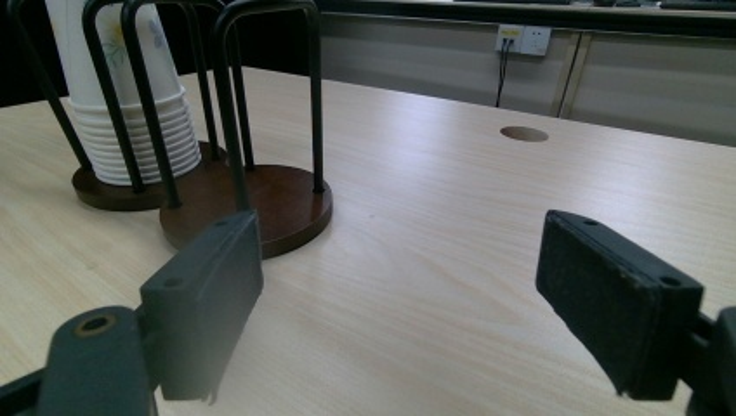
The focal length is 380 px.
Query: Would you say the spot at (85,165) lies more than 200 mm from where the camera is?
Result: yep
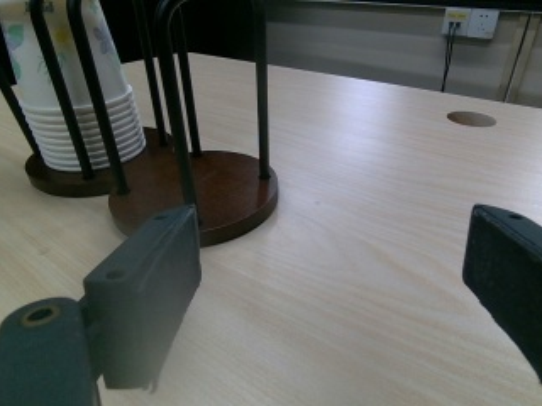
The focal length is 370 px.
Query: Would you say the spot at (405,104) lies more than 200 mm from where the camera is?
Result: yep
